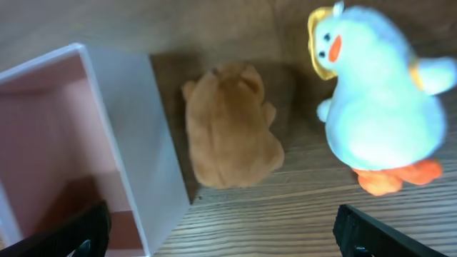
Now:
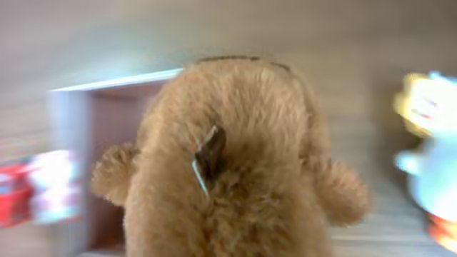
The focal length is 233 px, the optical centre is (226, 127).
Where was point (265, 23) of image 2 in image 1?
out of view
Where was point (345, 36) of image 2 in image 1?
out of view
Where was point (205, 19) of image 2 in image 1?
out of view
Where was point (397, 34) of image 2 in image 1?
out of view
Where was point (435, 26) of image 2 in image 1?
out of view
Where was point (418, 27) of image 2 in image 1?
out of view
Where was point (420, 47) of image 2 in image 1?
out of view
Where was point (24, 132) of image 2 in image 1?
out of view
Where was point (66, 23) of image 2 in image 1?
out of view
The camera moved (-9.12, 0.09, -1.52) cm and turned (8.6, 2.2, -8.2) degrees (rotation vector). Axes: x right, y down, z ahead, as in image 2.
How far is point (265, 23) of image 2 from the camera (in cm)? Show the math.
Match in image 1: out of view, so can't triangulate
Depth by eye ≈ 27.6 cm
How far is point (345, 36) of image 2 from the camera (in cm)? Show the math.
Match in image 1: out of view, so can't triangulate
Depth by eye ≈ 25.6 cm
